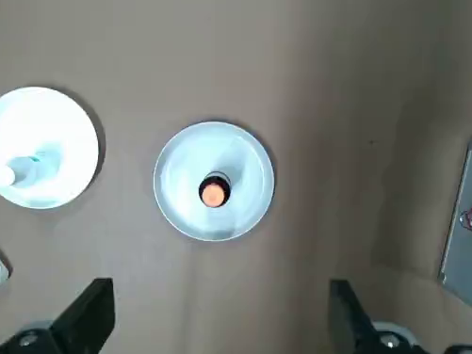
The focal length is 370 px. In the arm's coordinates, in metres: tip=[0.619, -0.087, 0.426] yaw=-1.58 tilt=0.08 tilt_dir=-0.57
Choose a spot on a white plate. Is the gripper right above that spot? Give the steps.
White plate: at (210, 147)
Where the gripper would land: (230, 189)
Offset right in the picture ≈ -0.031 m
Offset up in the picture ≈ 0.059 m
Picture right, in the arm's axes = (cos(yaw), sin(yaw)) = (cos(-1.58), sin(-1.58)) = (-0.009, -1.000)
Picture up, in the arm's axes = (-sin(yaw), cos(yaw)) = (1.000, -0.009)
Move = offset right · picture right + offset up · picture up = -0.031 · (-0.009, -1.000) + 0.059 · (1.000, -0.009) = (0.059, 0.030) m
Goal = tip + move = (0.619, -0.087) + (0.059, 0.030) = (0.678, -0.057) m
Length of the move = √(0.059² + 0.030²) = 0.066 m
Lined up (within 0.02 m)? 0.066 ≥ 0.02, so no
